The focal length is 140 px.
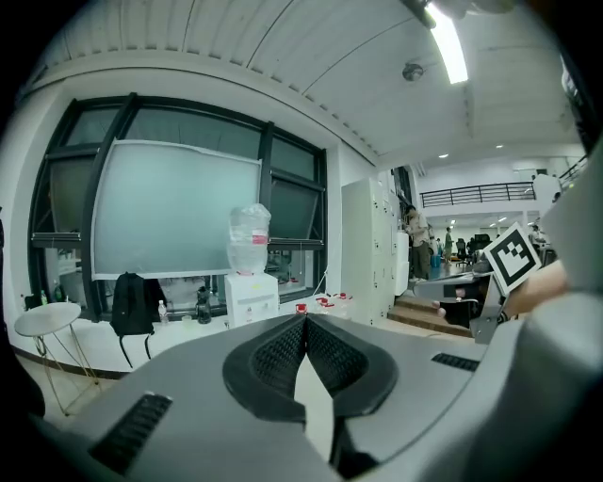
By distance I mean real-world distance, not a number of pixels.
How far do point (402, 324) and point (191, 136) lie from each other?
342.4cm

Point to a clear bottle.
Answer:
(250, 239)

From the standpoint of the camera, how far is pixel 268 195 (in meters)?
1.49

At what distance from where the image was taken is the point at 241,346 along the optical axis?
6.1 cm

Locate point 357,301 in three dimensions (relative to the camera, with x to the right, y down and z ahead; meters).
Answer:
(0.627, 0.699, 1.523)

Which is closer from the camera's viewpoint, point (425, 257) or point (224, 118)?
point (224, 118)

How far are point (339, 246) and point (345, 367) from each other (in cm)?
178.2

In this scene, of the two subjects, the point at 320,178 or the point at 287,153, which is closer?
the point at 287,153

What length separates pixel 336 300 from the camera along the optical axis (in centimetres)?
149.4

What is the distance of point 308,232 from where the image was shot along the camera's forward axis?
1986 mm

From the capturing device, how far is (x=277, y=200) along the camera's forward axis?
5.400ft

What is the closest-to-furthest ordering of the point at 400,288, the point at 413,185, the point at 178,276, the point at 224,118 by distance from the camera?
1. the point at 178,276
2. the point at 224,118
3. the point at 400,288
4. the point at 413,185

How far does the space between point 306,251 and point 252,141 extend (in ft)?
5.39

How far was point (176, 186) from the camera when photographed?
3.252 feet

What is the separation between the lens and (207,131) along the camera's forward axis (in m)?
1.15

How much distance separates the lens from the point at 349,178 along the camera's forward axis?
193.1 cm

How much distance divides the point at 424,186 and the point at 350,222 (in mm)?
7443

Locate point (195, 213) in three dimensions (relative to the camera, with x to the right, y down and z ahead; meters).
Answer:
(-0.992, -0.262, 1.115)
